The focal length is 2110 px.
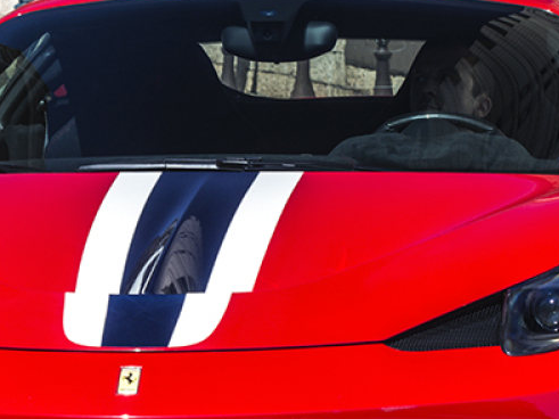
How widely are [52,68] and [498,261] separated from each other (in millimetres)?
1653

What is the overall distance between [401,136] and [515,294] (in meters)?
1.01

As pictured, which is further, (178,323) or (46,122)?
(46,122)

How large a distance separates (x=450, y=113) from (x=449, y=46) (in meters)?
0.23

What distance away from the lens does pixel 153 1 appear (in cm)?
526

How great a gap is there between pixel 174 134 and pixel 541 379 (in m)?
1.45

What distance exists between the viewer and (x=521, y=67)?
492 cm

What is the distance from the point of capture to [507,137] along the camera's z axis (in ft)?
15.3

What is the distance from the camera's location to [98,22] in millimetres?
5234

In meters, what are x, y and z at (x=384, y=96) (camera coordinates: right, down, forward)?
(0.26, -0.28, 5.22)

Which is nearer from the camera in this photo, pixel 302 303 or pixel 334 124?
pixel 302 303

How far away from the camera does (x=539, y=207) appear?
4.03m

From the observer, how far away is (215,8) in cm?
522

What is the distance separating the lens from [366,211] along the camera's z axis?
405cm

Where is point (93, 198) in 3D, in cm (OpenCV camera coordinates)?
(-37, -2, 416)

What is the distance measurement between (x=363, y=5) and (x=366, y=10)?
23mm

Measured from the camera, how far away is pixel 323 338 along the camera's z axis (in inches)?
145

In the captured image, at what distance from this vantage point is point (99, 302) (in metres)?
3.79

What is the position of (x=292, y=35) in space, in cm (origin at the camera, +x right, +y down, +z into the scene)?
(3, -42, 509)

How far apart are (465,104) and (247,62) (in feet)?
1.94
